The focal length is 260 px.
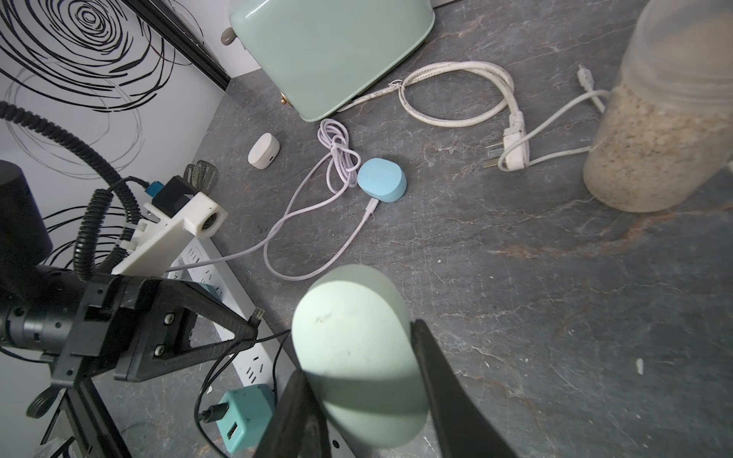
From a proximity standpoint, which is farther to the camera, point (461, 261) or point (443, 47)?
point (443, 47)

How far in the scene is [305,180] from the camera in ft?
1.372

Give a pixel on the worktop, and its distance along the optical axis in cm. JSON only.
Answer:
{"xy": [516, 257], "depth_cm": 23.2}

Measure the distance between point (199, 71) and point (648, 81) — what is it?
86.0 centimetres

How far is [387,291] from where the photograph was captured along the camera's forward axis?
0.266 feet

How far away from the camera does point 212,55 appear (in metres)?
0.673

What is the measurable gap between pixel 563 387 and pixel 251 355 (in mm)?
298

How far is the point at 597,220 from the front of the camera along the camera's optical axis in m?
0.213

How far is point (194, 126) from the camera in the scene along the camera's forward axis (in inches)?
27.17

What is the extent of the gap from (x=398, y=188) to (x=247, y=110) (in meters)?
0.516

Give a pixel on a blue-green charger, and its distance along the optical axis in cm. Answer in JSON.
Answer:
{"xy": [246, 412], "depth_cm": 23.2}

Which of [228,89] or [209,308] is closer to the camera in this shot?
[209,308]

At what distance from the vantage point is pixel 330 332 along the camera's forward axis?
0.079 m

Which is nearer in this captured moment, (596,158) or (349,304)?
(349,304)

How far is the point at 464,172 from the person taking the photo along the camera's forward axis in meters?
0.283

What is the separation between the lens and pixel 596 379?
185mm

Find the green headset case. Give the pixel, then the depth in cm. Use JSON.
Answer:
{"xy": [348, 313], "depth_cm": 7.8}

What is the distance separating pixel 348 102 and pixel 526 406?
1.289ft

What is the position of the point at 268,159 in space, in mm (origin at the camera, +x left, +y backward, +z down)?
(174, -475, -115)

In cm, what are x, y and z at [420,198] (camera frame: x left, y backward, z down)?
(-6.7, -29.7, -3.0)
